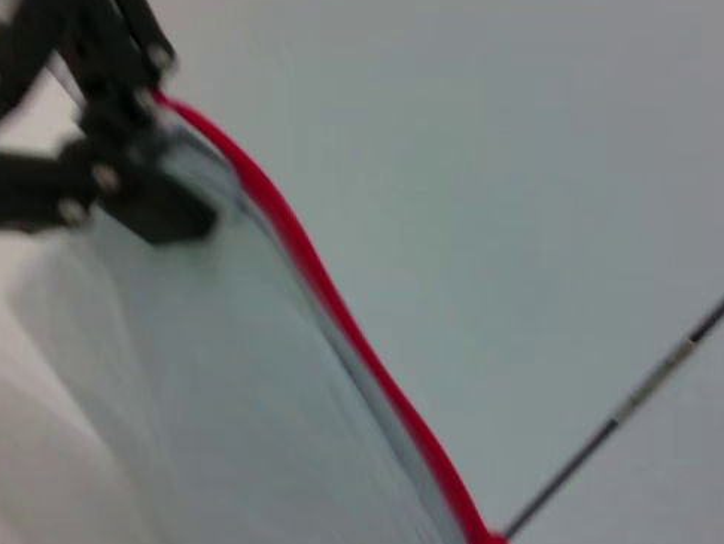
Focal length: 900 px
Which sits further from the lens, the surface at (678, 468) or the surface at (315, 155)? The surface at (315, 155) is the farther one.
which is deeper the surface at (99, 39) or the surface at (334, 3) I'd go with the surface at (334, 3).
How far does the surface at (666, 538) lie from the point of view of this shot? It's roughly 33.0 centimetres from the lens.
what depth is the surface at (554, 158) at The surface at (554, 158) sits about 32.7 centimetres away.
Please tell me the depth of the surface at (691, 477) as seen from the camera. Somewhere near 32.2 centimetres.
